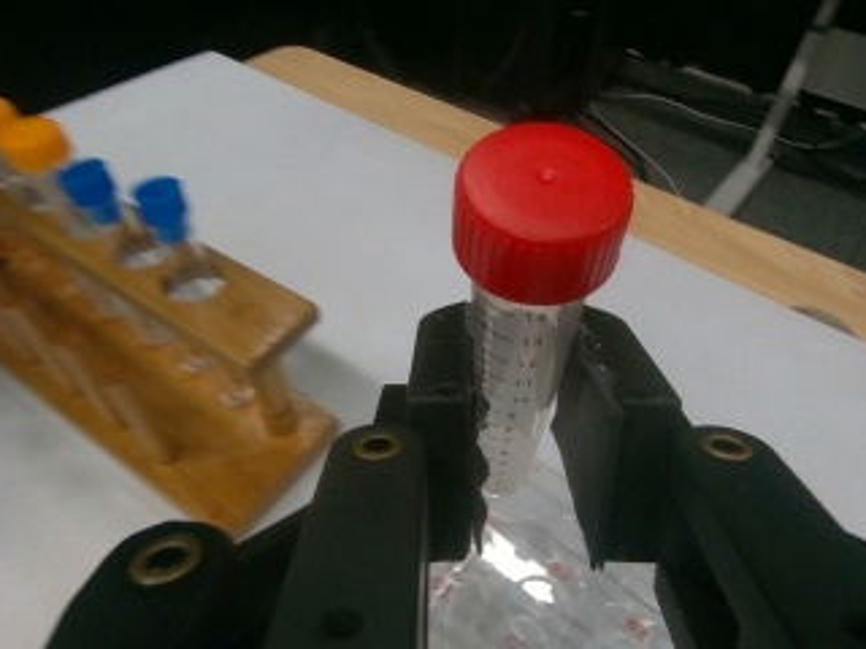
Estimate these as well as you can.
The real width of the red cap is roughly 16 millimeters.
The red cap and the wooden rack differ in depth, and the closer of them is the red cap.
